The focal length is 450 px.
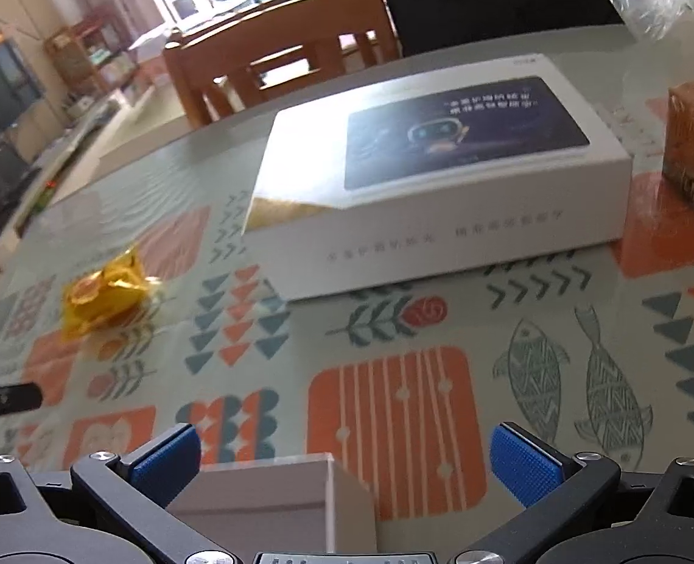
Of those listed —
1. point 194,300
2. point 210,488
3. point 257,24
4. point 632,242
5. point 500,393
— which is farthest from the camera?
point 257,24

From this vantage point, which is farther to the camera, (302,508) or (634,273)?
(634,273)

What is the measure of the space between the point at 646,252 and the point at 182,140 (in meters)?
0.618

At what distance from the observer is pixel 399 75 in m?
0.545

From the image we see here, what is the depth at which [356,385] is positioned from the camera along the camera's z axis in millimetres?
272

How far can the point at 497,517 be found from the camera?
0.194 m

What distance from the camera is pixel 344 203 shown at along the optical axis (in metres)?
0.274

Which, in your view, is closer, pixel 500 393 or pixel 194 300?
pixel 500 393

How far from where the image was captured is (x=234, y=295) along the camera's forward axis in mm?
364

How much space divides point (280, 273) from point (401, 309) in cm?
8.5

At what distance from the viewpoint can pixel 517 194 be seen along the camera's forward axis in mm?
255

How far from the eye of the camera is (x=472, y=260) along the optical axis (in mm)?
293

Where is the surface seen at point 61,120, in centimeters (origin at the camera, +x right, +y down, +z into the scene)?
(-228.8, -135.7, 299.4)

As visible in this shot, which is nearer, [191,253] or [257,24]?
[191,253]

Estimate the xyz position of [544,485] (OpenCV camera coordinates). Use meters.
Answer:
(0.046, 0.046, 0.091)

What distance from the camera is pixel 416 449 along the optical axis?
23.3 cm

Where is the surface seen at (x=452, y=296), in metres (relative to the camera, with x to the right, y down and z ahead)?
(0.069, 0.009, 0.293)

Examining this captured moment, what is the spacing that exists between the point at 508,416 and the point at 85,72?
4121mm

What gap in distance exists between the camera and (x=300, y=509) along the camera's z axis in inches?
8.57

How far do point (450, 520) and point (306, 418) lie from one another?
0.354 feet

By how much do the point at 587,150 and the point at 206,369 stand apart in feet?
0.980

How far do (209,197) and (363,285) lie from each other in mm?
257

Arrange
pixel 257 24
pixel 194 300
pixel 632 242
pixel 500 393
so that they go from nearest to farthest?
pixel 500 393 → pixel 632 242 → pixel 194 300 → pixel 257 24
